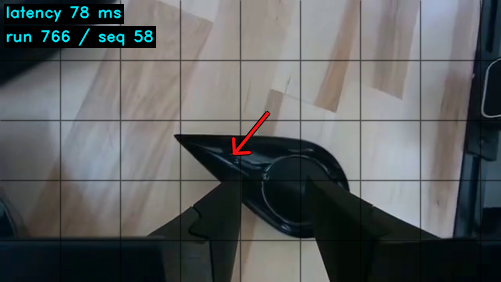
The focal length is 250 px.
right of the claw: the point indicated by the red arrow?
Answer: no
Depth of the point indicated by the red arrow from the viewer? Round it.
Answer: 12 centimetres
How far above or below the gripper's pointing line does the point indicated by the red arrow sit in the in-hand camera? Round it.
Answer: up by 1 centimetre
